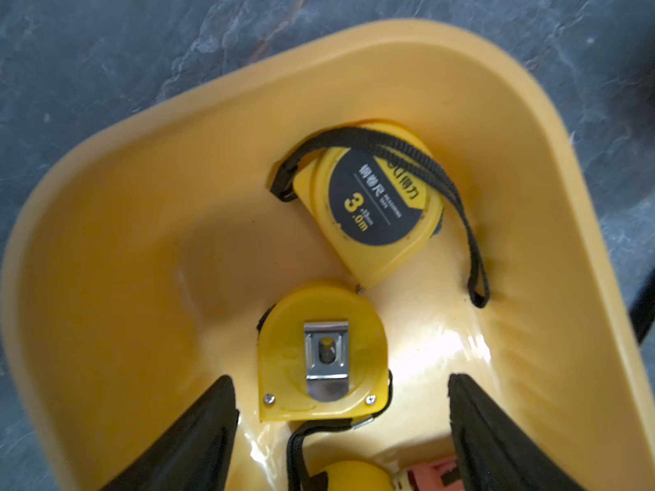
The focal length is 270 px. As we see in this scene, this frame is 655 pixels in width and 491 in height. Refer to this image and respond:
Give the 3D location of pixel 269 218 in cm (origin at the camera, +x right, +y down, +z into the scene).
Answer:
(-2.8, -1.3, 13.6)

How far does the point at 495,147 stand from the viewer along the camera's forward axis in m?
0.092

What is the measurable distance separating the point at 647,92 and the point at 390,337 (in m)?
0.178

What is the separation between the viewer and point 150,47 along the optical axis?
0.135 m

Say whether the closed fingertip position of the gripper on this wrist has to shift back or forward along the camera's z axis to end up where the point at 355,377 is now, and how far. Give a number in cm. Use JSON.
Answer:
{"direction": "forward", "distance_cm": 1.9}

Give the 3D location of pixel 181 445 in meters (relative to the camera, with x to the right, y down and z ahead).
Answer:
(-0.035, 0.045, 0.069)

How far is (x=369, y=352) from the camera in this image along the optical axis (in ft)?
0.379

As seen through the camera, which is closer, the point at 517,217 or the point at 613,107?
the point at 517,217

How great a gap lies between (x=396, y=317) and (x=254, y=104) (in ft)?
0.364

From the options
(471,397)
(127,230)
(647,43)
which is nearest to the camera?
(471,397)

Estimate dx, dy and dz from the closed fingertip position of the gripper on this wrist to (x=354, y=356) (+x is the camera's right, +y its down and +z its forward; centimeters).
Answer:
(0.7, -0.5, 1.9)

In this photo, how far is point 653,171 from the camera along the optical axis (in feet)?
0.444

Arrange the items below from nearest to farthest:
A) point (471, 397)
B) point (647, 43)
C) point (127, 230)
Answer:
point (471, 397)
point (127, 230)
point (647, 43)

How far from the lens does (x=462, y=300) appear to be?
0.457 feet

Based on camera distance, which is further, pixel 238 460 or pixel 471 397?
pixel 238 460

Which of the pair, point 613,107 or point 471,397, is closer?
point 471,397

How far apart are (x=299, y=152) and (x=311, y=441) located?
13.5cm

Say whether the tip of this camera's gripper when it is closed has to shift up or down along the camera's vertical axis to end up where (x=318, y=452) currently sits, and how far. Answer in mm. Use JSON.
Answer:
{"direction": "down", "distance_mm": 53}

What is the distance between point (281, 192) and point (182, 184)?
42 mm

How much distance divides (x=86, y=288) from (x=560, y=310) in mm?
160

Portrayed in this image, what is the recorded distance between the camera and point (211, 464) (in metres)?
0.086

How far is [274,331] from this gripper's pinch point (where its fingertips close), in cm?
3.7

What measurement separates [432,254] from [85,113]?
0.598ft

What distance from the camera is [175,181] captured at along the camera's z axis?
0.099 meters

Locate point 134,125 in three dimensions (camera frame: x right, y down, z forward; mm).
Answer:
(-50, -29, 73)

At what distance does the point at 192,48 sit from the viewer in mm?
134

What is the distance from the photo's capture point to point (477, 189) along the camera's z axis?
0.364 ft
